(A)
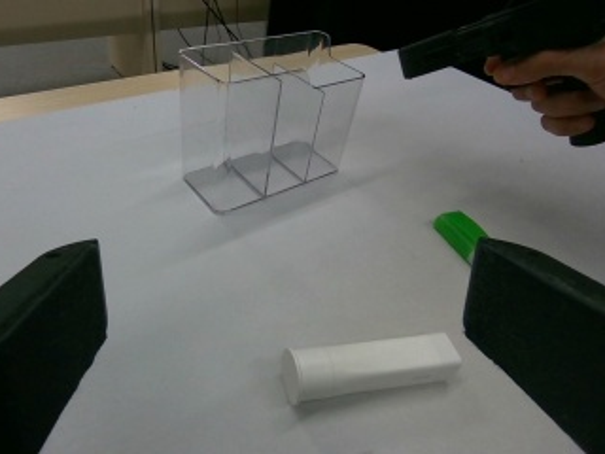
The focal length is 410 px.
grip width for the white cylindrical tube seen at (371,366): 0.024 meters
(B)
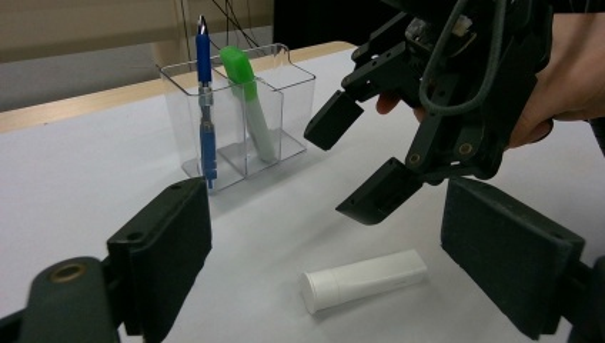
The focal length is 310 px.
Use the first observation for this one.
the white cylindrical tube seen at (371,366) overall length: 0.090 meters
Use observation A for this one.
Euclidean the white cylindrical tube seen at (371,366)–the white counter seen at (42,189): 0.262 meters
